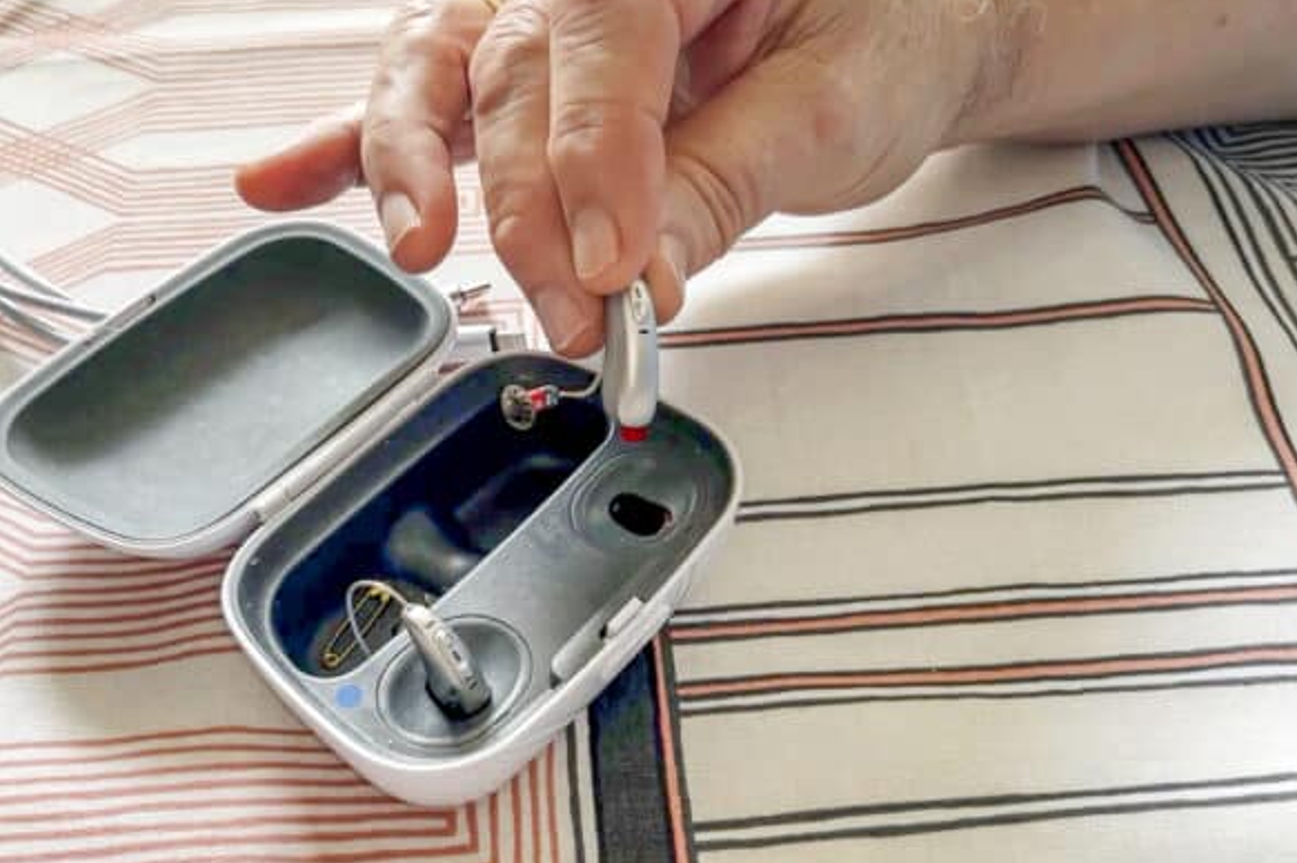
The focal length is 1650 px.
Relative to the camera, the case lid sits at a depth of 30.8 cm.
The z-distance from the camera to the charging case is 29.1 cm.
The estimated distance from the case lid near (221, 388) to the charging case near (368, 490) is 3.9 cm.
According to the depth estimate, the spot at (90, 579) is 29.7 cm from the camera.
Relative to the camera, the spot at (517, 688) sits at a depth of 27.0 cm.
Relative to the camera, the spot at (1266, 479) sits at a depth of 30.3 cm.
